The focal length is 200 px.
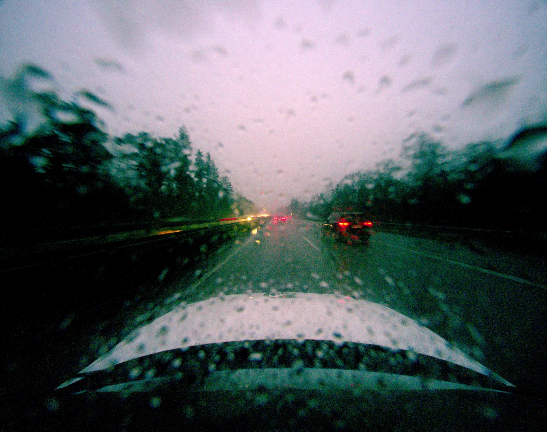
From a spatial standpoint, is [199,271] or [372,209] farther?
[372,209]

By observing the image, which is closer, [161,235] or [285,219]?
[161,235]

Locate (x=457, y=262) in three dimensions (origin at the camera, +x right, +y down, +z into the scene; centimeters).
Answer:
(563, 148, 639)

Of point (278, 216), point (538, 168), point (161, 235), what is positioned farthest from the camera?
point (278, 216)

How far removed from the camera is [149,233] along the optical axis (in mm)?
6601

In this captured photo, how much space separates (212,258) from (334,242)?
17.6 ft

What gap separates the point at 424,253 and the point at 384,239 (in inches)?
64.7

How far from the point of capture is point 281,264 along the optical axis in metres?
6.42

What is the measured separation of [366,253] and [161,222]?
8364 mm

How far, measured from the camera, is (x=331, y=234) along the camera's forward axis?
958cm

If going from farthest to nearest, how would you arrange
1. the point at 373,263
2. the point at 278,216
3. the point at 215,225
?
the point at 278,216, the point at 215,225, the point at 373,263

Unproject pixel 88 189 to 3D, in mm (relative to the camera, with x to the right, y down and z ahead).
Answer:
(-33431, -4401, 36251)

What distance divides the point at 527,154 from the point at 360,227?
17.7 meters

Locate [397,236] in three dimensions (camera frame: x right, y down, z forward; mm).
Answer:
(4259, 760, 7278)

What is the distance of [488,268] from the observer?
18.2ft

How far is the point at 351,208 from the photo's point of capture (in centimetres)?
928

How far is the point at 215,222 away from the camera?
43.9 feet

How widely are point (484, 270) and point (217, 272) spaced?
727 centimetres

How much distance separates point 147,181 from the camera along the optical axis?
48107 millimetres

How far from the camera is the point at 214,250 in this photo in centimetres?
893

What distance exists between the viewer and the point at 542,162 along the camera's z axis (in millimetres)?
16586

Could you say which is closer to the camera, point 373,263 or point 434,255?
point 434,255

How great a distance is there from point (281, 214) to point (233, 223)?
471 inches
